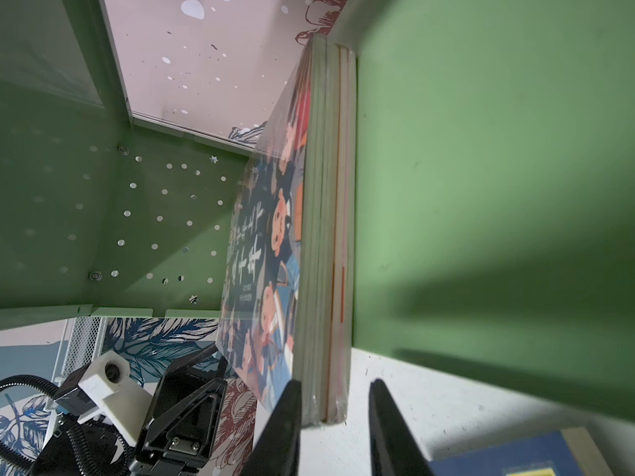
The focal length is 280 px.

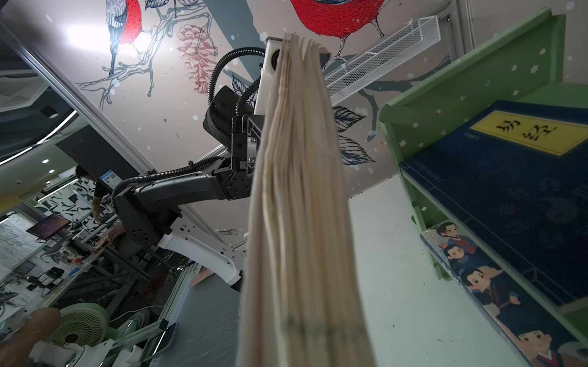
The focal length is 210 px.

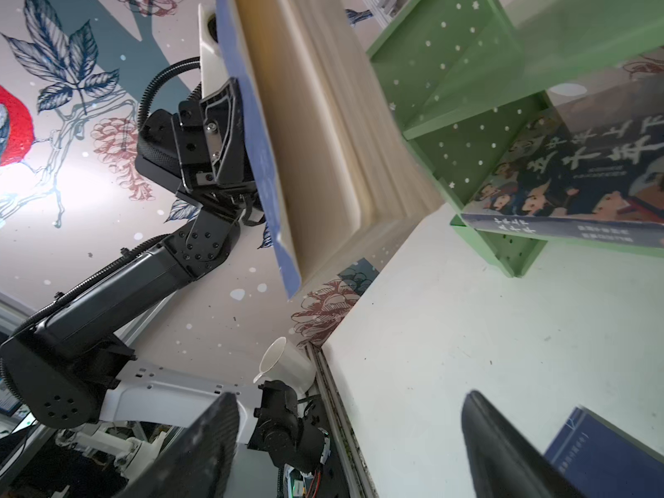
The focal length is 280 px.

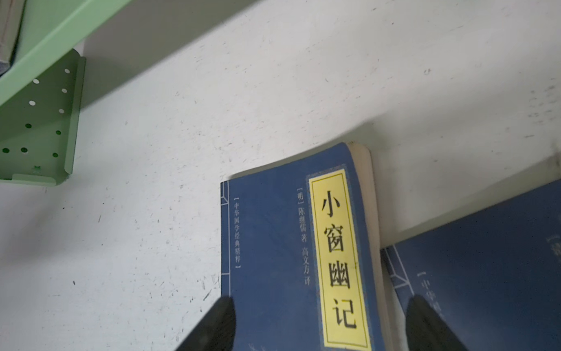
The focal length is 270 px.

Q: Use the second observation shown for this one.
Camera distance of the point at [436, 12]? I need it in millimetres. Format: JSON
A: {"value_mm": 547}
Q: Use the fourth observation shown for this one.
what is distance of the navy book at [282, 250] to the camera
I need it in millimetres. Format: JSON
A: {"value_mm": 194}
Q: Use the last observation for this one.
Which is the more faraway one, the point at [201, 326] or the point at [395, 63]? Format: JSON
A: {"value": "point at [395, 63]"}
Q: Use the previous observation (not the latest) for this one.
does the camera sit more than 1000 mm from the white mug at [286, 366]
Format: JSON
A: {"value": false}
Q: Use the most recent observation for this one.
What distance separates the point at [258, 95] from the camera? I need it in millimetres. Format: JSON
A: {"value_mm": 239}
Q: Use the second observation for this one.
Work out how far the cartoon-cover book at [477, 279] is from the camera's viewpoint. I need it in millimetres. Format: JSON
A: {"value_mm": 252}
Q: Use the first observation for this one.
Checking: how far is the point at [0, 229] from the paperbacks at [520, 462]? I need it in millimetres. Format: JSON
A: {"value_mm": 304}
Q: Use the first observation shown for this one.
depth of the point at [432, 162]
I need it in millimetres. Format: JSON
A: {"value_mm": 78}
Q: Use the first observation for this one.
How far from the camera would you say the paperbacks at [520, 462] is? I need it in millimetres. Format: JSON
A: {"value_mm": 144}
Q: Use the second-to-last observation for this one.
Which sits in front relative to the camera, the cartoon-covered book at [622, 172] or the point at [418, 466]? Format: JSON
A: {"value": "cartoon-covered book at [622, 172]"}
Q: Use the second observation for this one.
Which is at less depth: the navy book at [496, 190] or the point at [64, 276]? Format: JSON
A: {"value": "navy book at [496, 190]"}
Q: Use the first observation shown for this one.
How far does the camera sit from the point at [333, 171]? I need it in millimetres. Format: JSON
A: {"value_mm": 128}
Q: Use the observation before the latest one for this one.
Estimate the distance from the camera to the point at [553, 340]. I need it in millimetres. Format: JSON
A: {"value_mm": 318}
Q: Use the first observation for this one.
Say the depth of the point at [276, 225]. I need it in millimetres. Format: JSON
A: {"value_mm": 152}
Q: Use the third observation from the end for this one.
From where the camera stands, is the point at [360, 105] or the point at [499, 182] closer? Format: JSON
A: {"value": "point at [499, 182]"}
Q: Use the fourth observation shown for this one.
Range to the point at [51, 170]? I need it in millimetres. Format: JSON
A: {"value_mm": 399}
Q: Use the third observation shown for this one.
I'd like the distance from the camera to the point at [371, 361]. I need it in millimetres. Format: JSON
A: {"value_mm": 547}
